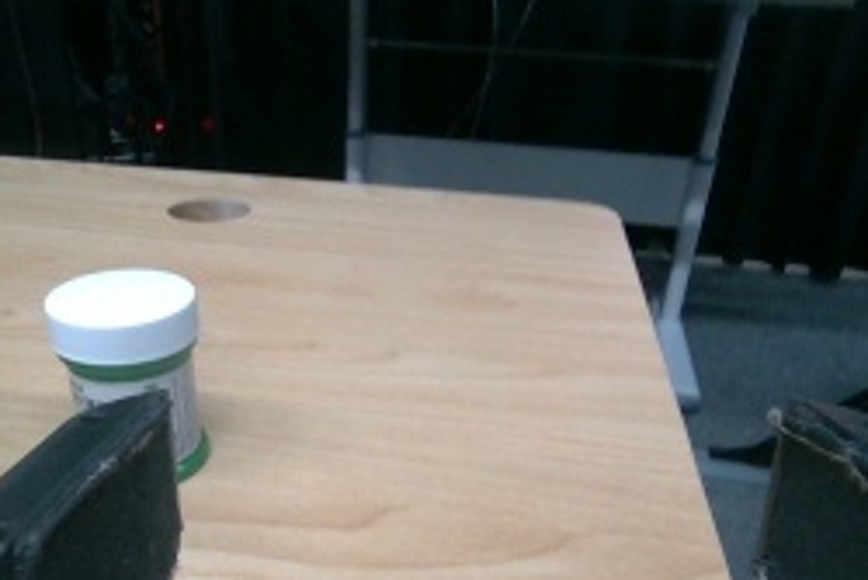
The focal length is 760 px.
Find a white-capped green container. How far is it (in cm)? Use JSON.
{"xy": [123, 310], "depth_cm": 19.8}
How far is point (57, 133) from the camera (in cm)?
170.8
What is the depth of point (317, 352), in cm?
30.0
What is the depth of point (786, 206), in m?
2.08
